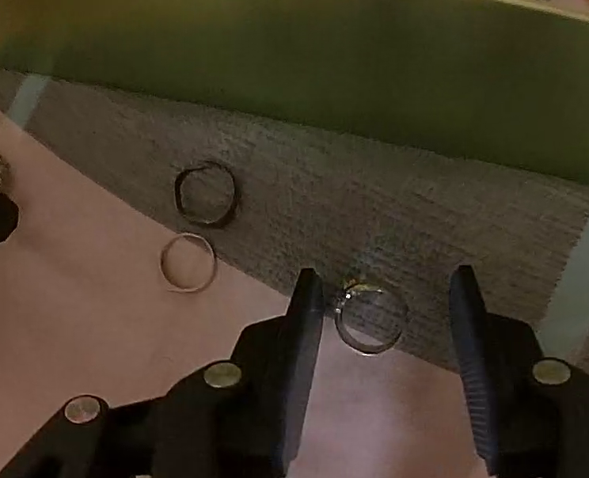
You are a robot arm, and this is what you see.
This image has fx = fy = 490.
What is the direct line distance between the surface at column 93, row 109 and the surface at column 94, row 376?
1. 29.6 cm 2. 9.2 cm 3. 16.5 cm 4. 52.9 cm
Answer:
2. 9.2 cm
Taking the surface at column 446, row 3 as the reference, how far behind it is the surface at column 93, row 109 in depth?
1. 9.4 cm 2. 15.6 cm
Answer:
1. 9.4 cm
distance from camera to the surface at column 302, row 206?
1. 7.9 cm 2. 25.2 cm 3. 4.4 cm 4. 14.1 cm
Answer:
4. 14.1 cm
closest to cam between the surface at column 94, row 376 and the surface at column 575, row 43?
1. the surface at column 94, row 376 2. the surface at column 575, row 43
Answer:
2. the surface at column 575, row 43
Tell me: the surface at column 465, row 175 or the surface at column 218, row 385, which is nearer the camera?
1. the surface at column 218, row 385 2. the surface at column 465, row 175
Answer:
1. the surface at column 218, row 385
